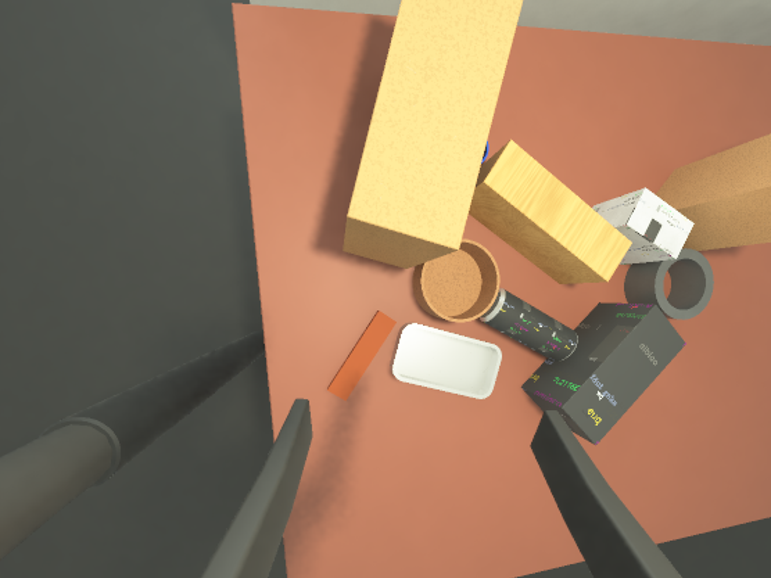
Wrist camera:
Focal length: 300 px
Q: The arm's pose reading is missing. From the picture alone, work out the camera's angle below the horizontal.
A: approximately 81 degrees
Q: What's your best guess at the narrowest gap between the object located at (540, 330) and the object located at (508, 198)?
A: approximately 0.059 m
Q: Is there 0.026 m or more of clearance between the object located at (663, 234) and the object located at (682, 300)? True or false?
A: false
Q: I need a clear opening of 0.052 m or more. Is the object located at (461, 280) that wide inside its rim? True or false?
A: true
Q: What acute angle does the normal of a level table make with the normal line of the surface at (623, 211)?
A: approximately 90 degrees
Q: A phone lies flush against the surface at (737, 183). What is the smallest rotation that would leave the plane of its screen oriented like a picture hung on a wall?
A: approximately 0 degrees
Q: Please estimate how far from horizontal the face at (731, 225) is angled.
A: approximately 90 degrees
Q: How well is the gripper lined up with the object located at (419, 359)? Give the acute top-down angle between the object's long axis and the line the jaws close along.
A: approximately 13 degrees
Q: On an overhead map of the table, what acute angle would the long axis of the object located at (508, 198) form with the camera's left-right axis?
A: approximately 34 degrees
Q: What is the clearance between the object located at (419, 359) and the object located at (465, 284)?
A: approximately 0.016 m
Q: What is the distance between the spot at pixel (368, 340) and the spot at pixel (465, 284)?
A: approximately 0.160 m
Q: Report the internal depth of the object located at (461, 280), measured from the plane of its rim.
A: approximately 0.043 m
